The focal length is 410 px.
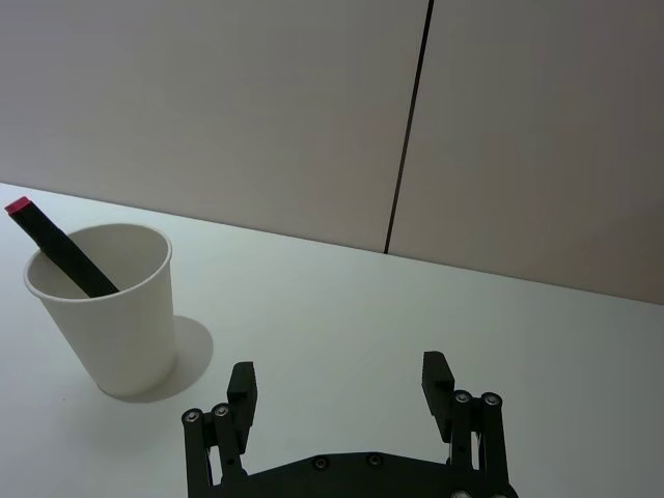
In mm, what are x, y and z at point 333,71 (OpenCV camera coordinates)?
(4, -169, 386)

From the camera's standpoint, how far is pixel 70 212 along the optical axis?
51.9 cm

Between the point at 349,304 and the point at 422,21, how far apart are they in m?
0.27

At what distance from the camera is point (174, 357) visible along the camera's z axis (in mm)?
342

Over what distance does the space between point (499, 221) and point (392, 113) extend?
0.532ft

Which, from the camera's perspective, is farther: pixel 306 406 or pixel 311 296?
pixel 311 296

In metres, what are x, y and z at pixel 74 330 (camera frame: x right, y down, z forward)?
(-0.164, 0.052, 0.260)

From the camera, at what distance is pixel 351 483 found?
4.26 inches

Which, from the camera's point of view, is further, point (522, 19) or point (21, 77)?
point (21, 77)

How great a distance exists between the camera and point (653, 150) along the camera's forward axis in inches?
14.11

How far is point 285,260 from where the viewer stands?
18.50 inches

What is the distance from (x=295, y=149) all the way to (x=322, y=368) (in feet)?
0.76

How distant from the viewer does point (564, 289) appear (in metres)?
0.46

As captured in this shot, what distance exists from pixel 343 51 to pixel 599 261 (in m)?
0.34

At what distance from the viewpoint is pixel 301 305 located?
41.4cm

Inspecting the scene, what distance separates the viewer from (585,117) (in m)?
0.36

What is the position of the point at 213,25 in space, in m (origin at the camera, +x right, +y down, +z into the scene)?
(-0.111, -0.214, 0.386)

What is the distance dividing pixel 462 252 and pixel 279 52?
11.34 inches

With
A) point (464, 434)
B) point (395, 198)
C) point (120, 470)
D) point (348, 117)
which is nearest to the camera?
point (464, 434)

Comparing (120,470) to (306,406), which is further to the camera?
(306,406)

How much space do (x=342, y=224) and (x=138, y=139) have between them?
26.1 centimetres

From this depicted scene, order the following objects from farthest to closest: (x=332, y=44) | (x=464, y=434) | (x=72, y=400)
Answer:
(x=332, y=44) > (x=72, y=400) > (x=464, y=434)

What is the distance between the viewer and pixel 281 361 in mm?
357
